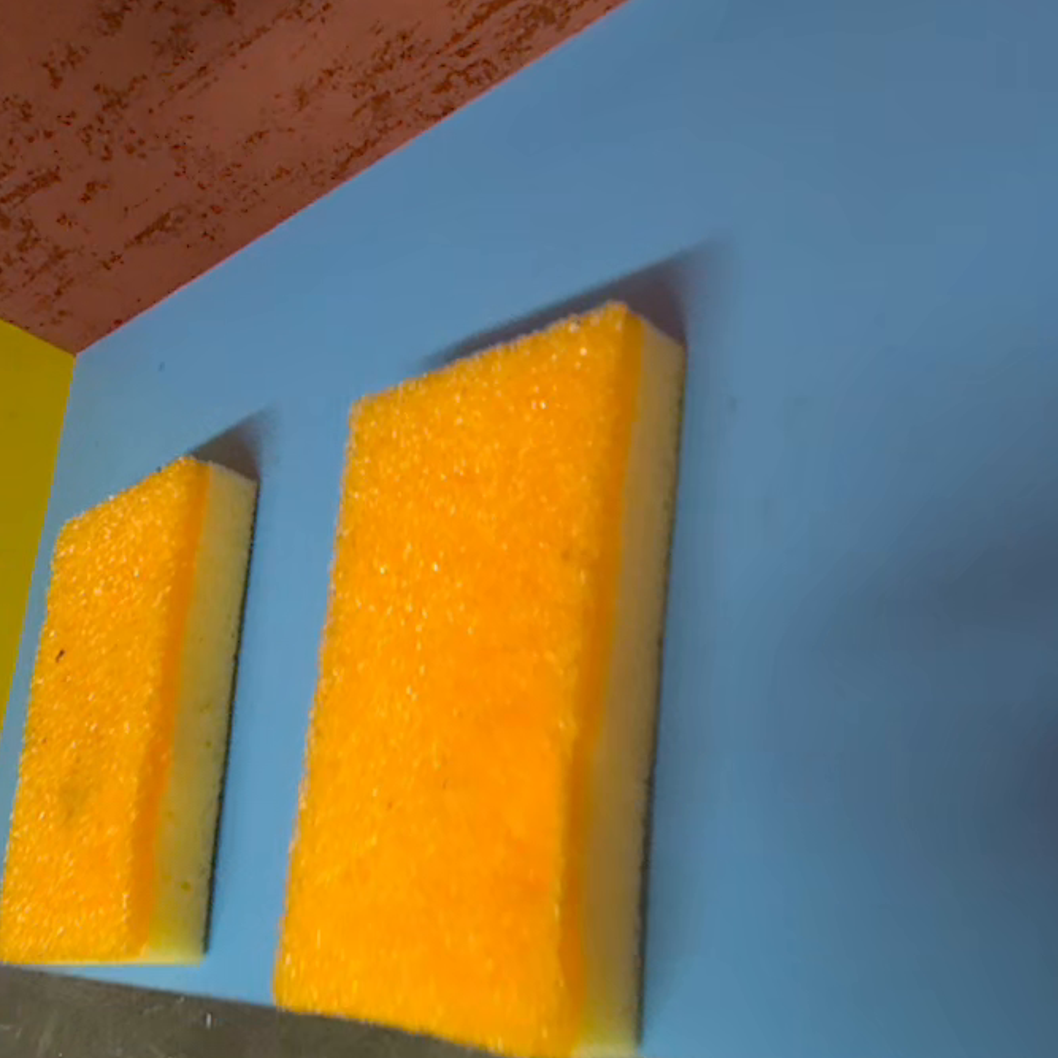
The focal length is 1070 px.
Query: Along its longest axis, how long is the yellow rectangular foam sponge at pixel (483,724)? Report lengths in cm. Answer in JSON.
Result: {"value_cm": 11.3}
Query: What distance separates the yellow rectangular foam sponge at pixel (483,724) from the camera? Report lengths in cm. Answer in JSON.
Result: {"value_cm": 17.8}
